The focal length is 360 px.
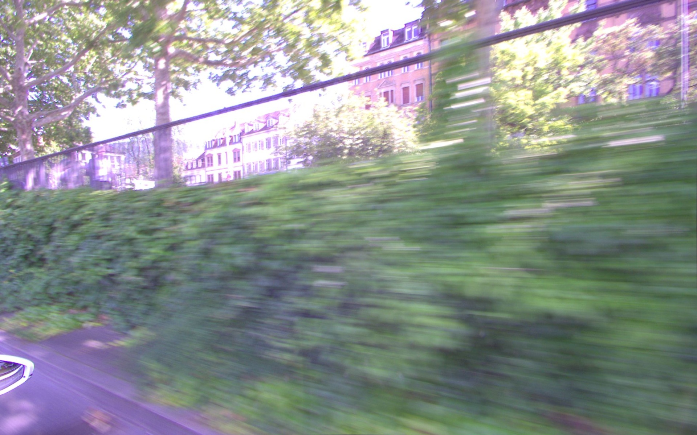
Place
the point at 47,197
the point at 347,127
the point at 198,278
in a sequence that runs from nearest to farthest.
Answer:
the point at 347,127 → the point at 198,278 → the point at 47,197

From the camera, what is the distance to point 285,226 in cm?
274

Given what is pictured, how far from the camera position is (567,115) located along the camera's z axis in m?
2.44

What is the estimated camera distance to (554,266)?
2.04m

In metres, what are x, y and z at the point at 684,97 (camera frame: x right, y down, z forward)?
(1.94, -0.71, 2.07)

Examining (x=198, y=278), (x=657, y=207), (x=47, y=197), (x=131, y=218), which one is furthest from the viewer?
(x=47, y=197)

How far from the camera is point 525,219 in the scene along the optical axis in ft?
6.89

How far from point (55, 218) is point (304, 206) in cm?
445

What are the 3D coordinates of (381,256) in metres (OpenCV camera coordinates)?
(0.21, 0.20, 2.27)

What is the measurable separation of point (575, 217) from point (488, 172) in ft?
1.79

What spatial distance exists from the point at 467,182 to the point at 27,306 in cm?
673

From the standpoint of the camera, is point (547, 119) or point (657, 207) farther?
point (547, 119)

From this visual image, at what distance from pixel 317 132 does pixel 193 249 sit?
1674 millimetres

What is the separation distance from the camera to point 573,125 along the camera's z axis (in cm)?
238

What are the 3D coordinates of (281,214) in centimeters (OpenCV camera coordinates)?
(-53, -7, 282)

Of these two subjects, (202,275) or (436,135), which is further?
(202,275)

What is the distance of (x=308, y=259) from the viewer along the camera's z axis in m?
2.61

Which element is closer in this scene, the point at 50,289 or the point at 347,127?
the point at 347,127

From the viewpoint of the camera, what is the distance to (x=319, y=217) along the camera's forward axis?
8.62 ft

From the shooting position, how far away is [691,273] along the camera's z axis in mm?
1703

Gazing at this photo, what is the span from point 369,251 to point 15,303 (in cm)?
617

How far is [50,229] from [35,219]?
31 centimetres

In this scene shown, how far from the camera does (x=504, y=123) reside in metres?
2.64
